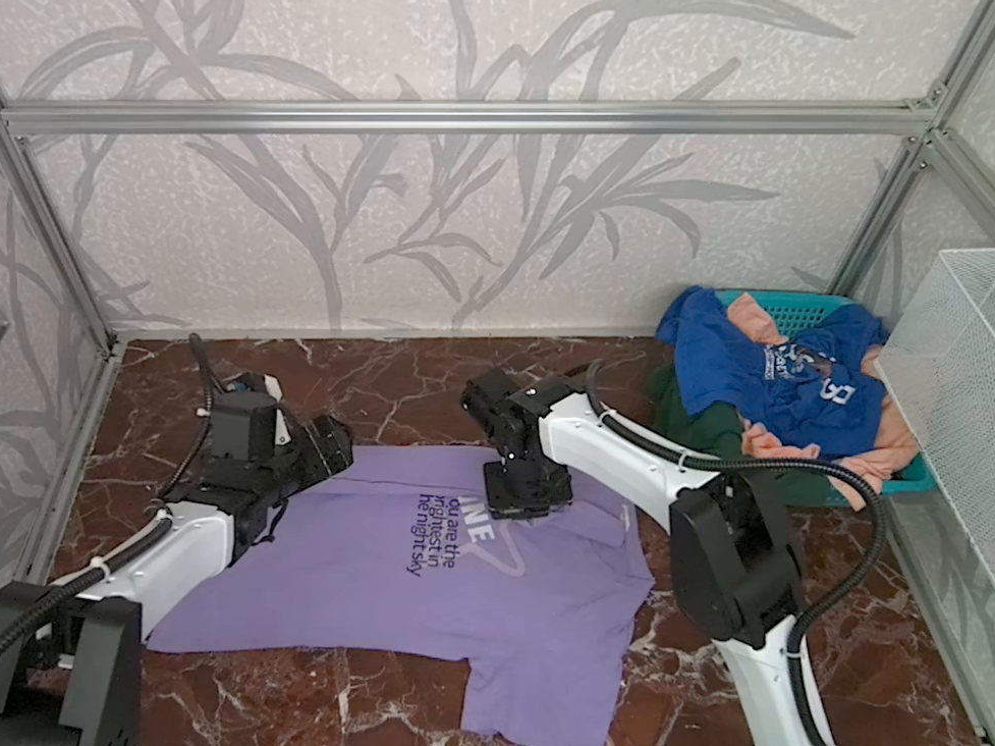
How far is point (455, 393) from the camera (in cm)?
117.3
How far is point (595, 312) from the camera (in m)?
1.264
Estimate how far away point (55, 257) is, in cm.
111.1
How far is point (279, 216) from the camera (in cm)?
111.0
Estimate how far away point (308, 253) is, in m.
1.163
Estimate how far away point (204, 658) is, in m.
0.898
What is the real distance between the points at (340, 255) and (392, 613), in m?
0.556
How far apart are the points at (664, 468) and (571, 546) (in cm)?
38.8
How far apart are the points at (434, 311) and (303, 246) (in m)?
0.240
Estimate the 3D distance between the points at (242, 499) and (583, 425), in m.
0.321
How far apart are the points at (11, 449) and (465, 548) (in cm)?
63.7
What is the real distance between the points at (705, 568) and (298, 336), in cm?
84.1
